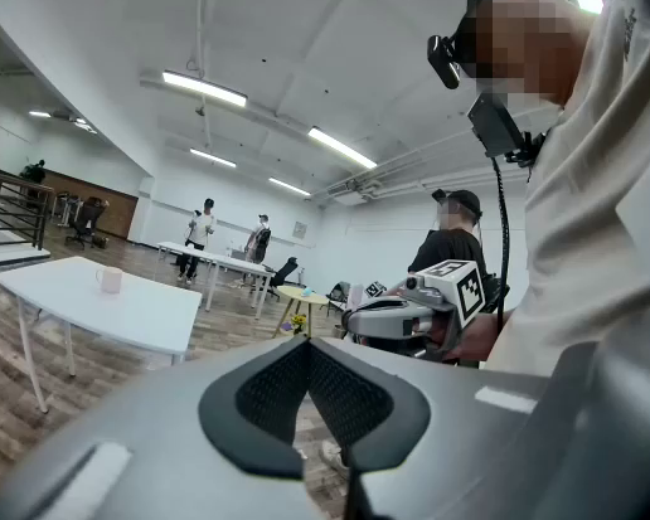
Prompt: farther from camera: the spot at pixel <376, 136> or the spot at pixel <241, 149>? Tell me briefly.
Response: That's the spot at pixel <241, 149>.

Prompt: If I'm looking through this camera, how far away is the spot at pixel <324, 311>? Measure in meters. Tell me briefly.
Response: 4.03m, roughly.

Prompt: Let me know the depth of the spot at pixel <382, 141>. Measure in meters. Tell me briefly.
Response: About 3.15m.

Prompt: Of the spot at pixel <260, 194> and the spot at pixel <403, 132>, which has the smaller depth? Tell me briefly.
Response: the spot at pixel <403, 132>

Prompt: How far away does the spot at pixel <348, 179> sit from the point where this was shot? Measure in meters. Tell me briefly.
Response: It's 3.76m away.

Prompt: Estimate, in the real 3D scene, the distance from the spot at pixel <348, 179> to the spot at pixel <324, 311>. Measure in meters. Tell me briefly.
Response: ~2.84m

